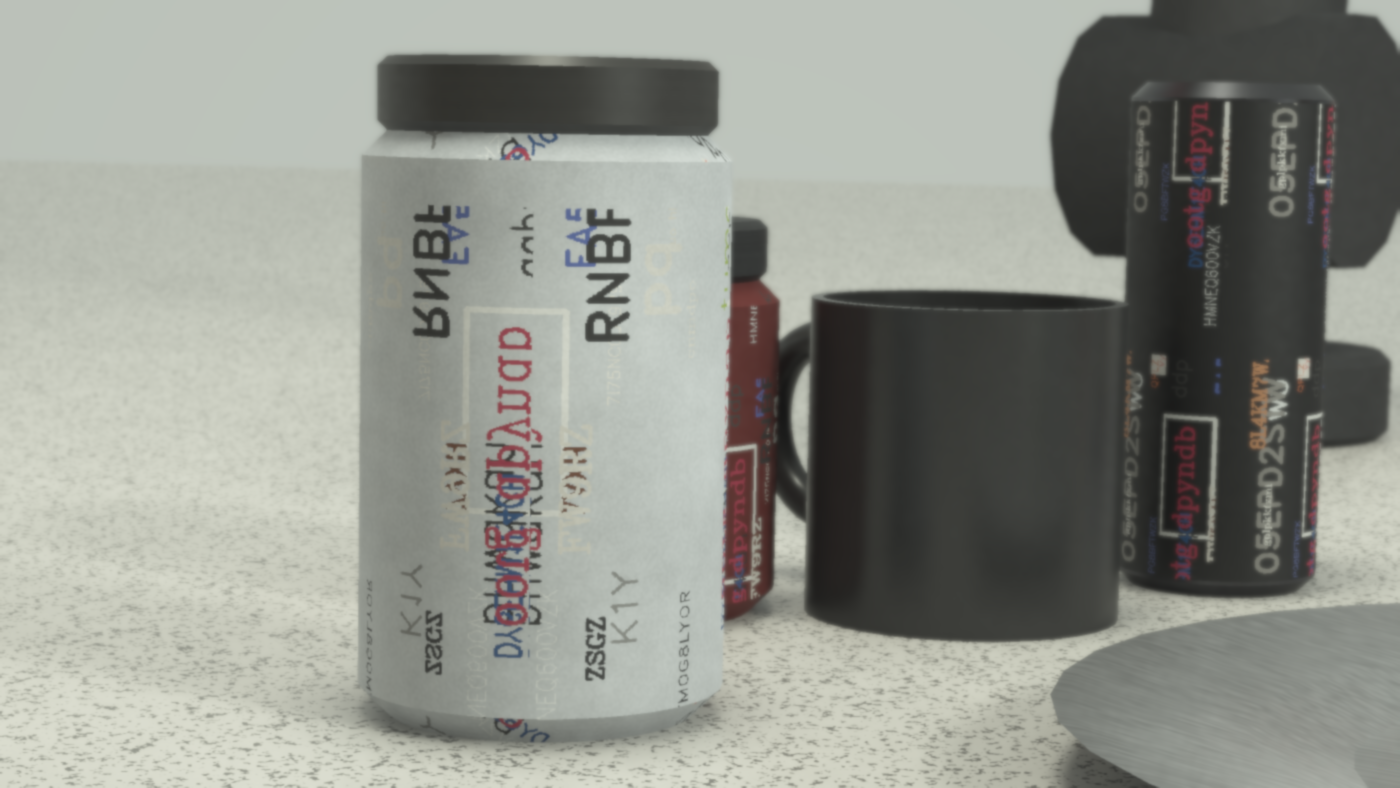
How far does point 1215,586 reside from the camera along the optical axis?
27.95 inches

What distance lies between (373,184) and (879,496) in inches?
6.66

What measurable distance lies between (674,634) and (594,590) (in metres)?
0.021

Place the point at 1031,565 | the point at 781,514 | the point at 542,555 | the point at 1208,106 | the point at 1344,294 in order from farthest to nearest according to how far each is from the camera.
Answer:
the point at 1344,294, the point at 781,514, the point at 1208,106, the point at 1031,565, the point at 542,555

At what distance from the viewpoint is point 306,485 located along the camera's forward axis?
895mm

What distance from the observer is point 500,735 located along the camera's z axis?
534 millimetres

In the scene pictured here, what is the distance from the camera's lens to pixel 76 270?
2.030 meters

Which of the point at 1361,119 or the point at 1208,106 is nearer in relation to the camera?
the point at 1208,106

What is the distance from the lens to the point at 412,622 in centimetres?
53.5

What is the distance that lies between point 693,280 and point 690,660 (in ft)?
0.249

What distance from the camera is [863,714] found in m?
0.566

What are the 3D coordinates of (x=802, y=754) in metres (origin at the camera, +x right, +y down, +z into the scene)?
(0.020, 0.070, 0.530)

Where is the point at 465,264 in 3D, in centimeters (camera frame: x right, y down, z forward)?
(-4.5, -2.5, 52.2)

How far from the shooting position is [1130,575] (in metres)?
0.726

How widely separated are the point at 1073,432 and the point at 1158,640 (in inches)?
3.41

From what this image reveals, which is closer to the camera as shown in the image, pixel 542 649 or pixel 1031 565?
pixel 542 649

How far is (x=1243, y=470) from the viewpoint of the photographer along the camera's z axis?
70.6 cm
